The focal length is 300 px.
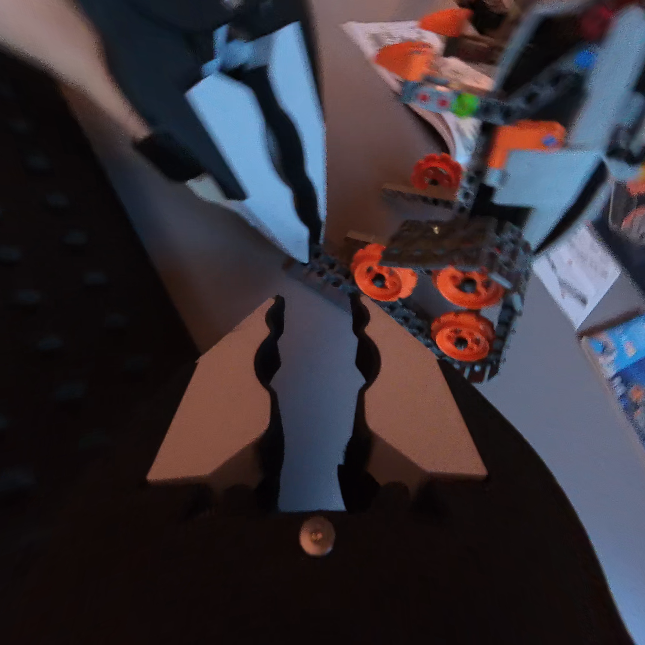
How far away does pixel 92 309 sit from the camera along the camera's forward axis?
0.419 ft

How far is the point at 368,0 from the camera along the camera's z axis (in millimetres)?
340

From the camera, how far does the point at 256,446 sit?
69mm

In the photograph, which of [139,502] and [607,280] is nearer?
[139,502]

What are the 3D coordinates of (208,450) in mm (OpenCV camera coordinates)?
(-26, 29, 68)

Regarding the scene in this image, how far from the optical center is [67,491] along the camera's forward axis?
105mm

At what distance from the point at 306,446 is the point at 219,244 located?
0.126 metres

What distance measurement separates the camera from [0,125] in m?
0.140

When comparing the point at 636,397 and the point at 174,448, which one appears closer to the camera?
the point at 174,448

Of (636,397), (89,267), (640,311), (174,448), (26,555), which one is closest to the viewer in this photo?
(174,448)

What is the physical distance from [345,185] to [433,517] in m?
0.224

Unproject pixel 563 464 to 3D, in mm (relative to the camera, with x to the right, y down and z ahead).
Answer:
(171, 101, 214)

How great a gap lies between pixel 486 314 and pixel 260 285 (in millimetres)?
175

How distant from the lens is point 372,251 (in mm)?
170

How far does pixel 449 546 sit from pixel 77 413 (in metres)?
0.131

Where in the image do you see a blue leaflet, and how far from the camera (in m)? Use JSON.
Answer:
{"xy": [632, 359], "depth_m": 0.276}

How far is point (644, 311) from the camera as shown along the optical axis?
31.8cm

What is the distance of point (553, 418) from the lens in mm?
225

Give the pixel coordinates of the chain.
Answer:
[332,273]
